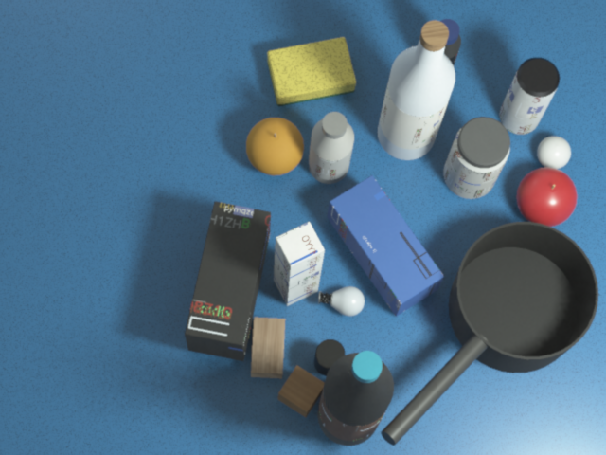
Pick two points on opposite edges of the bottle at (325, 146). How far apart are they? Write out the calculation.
Real size ~ 5.0 cm
Opposite edges: (311, 144), (351, 150)
Apparent size = sqrt((351 - 311)**2 + (150 - 144)**2) = 40 px
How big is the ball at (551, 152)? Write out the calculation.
Real size ~ 4.2 cm
Opposite edges: (537, 152), (570, 152)
Apparent size = 570 - 537 = 33 px
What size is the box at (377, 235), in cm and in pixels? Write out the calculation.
Real size ~ 16.2 cm
Opposite edges: (346, 190), (421, 299)
Apparent size = sqrt((421 - 346)**2 + (299 - 190)**2) = 132 px
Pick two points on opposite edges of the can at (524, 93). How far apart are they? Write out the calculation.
Real size ~ 5.2 cm
Opposite edges: (510, 86), (547, 105)
Apparent size = sqrt((547 - 510)**2 + (105 - 86)**2) = 42 px
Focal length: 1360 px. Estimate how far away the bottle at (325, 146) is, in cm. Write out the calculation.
Distance from the camera = focal length * real size / apparent size = 1360 * 5.0 / 40 = 170.0 cm
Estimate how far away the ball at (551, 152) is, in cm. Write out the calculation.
Distance from the camera = focal length * real size / apparent size = 1360 * 4.2 / 33 = 173.1 cm
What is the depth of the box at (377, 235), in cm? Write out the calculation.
Distance from the camera = focal length * real size / apparent size = 1360 * 16.2 / 132 = 166.9 cm
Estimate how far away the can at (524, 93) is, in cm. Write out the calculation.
Distance from the camera = focal length * real size / apparent size = 1360 * 5.2 / 42 = 168.4 cm
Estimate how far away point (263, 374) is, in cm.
166.5
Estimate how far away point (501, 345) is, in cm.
169.9
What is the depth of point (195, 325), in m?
1.604
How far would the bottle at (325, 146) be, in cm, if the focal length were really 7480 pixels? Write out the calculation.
Distance from the camera = focal length * real size / apparent size = 7480 * 5.0 / 40 = 935.0 cm
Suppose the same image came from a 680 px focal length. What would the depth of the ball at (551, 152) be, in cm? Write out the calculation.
Distance from the camera = focal length * real size / apparent size = 680 * 4.2 / 33 = 86.5 cm
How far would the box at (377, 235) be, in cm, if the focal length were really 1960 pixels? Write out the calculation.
Distance from the camera = focal length * real size / apparent size = 1960 * 16.2 / 132 = 240.5 cm
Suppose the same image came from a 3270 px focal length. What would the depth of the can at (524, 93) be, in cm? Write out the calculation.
Distance from the camera = focal length * real size / apparent size = 3270 * 5.2 / 42 = 404.9 cm
